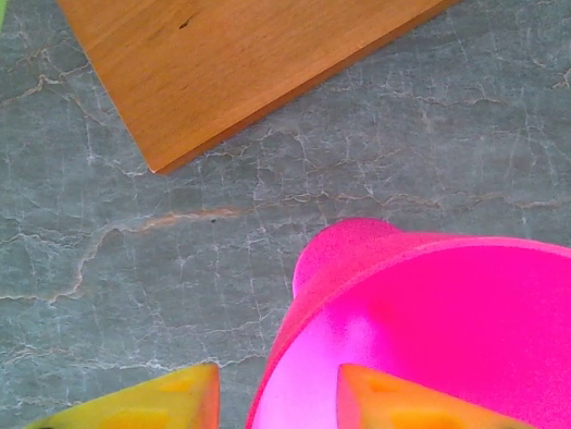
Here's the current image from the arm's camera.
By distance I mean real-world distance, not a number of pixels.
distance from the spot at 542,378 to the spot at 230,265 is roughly 16.0 cm
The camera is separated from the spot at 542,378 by 11.4 cm.
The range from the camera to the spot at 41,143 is 24.3 cm.
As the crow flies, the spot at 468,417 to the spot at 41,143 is 25.5 cm.
